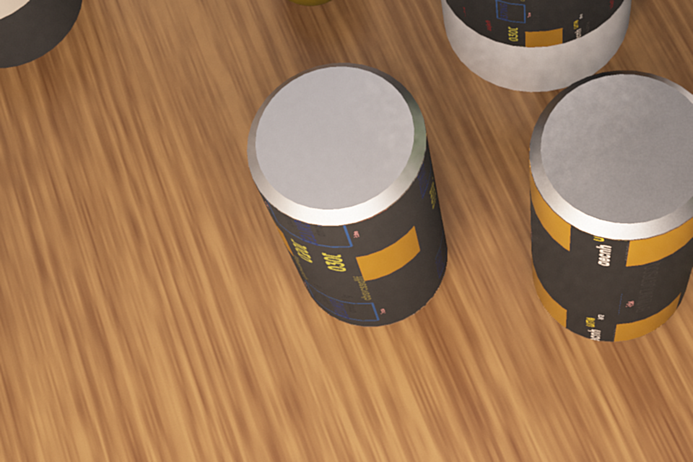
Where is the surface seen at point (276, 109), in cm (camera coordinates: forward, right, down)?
(47.4, -2.6, -4.5)

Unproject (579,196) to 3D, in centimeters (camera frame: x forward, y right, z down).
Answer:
(44.4, 8.0, -1.2)

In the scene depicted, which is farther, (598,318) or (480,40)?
(480,40)

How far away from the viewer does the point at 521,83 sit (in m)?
0.594

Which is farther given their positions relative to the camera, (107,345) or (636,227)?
(107,345)

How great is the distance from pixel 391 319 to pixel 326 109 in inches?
4.74

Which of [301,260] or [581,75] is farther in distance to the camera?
[581,75]

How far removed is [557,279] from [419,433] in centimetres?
9.4

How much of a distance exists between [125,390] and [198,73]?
16.0 centimetres

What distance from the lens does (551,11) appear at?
1.760 ft

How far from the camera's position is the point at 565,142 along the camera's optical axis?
0.453 metres

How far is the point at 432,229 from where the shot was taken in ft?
1.682

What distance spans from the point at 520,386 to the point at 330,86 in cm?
16.0

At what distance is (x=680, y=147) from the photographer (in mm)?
446

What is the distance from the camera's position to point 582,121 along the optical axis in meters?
0.455

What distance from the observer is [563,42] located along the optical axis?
56.1 centimetres

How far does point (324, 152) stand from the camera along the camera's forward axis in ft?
1.525

